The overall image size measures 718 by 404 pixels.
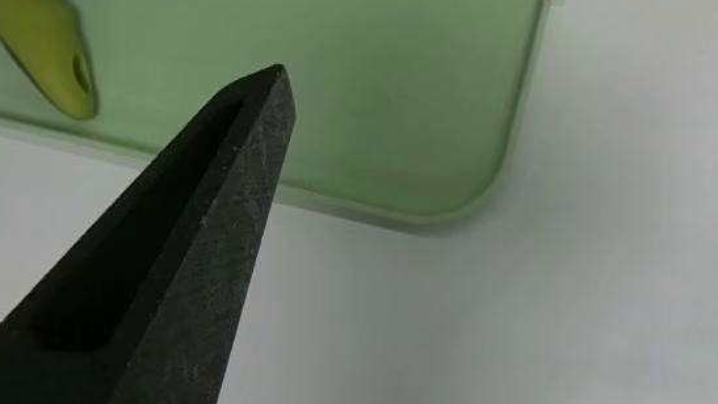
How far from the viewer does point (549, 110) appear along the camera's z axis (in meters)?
0.348

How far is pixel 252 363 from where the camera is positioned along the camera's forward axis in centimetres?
35.7

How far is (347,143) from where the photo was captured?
0.364m

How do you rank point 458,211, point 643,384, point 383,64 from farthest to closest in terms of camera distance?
point 383,64 > point 458,211 > point 643,384

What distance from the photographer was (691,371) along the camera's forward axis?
0.315 meters

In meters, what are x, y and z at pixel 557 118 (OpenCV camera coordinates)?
(0.083, -0.035, 0.347)

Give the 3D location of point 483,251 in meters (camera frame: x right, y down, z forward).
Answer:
(0.051, 0.020, 0.343)

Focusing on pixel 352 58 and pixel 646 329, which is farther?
pixel 352 58

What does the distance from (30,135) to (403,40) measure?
0.164 metres

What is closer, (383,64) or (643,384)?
(643,384)

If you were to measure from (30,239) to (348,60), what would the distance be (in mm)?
150

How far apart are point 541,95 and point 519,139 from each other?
22 mm

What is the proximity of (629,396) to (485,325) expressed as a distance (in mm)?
62

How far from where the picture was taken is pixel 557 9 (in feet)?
1.168

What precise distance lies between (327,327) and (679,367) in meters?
0.139

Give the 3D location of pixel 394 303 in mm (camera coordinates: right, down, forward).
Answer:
(16, 40, 348)

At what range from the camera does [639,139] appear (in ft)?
1.104

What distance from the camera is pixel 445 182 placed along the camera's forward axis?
0.351 meters

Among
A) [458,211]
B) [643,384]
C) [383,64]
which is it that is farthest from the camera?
[383,64]

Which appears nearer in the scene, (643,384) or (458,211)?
(643,384)

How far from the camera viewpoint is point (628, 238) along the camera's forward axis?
33.0cm

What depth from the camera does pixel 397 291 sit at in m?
0.348

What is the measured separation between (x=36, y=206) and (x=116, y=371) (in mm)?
335
